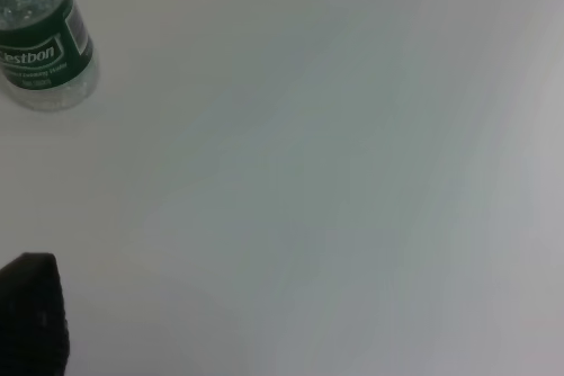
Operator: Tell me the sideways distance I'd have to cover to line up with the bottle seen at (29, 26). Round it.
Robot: 14 cm to the left.
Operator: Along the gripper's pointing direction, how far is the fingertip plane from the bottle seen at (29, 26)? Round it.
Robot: 26 cm.
